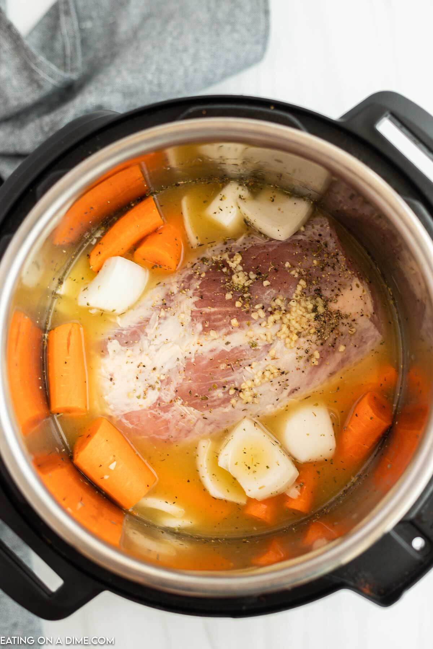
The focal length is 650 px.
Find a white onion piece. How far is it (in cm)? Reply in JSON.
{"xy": [257, 460], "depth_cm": 37.0}
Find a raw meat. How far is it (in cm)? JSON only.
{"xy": [238, 335], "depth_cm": 37.4}
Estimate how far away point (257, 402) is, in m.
0.38
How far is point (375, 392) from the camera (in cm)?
38.0
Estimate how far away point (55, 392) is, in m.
0.38
